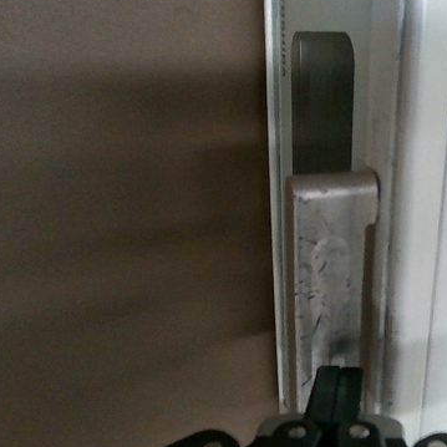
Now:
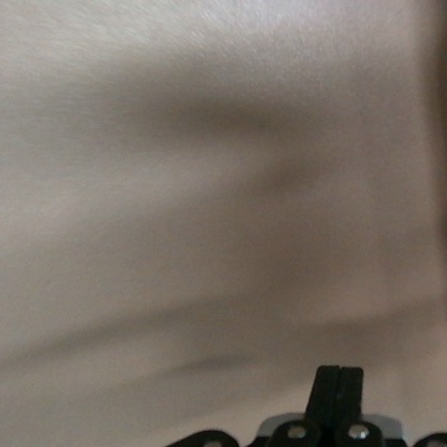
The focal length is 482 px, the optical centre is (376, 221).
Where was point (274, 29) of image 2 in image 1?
out of view
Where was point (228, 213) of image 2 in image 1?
out of view
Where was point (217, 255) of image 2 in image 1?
out of view
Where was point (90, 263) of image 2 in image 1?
out of view
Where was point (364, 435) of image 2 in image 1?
on the gripper
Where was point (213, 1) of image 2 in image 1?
out of view
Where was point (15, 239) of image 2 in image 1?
out of view
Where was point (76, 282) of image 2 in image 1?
out of view
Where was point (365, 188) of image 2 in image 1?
out of view
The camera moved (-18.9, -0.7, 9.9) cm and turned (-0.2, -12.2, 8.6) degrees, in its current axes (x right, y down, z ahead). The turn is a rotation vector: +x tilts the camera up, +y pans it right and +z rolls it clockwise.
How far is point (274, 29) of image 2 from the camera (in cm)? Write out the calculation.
Match in image 1: out of view, so can't triangulate
Depth by eye ≈ 15.7 cm
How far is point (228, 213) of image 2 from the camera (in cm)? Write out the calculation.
Match in image 1: out of view, so can't triangulate
Depth by eye ≈ 17.1 cm
